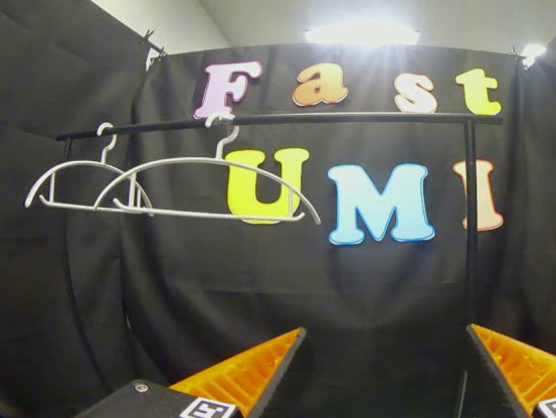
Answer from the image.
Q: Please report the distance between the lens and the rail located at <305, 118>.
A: 0.51 m
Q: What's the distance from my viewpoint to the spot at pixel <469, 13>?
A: 2.01 m
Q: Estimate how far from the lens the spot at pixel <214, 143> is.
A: 1.29 m
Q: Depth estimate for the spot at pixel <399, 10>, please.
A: 2.24 m
